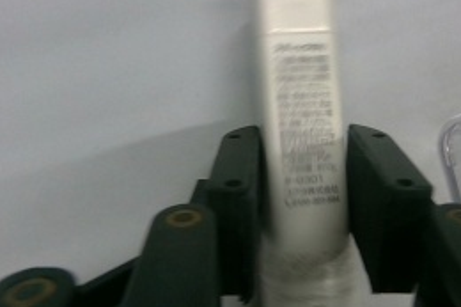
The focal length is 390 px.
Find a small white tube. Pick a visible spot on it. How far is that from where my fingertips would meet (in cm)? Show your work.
Where the fingertips would meet: pixel (311, 198), depth: about 11.2 cm
Small white tube: pixel (309, 263), depth: about 8.8 cm
Forward = object depth - fingertip depth = 8.8 - 11.2 = -2.4 cm
Right of the fingertips: about -0.3 cm
Down from the fingertips: about 1.4 cm
Distance = sqrt(forward^2 + right^2 + down^2) = sqrt((-2.4)^2 + (-0.3)^2 + 1.4^2) = 2.8 cm
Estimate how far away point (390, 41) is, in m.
0.117
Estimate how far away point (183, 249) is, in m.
0.064
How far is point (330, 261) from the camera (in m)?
0.089
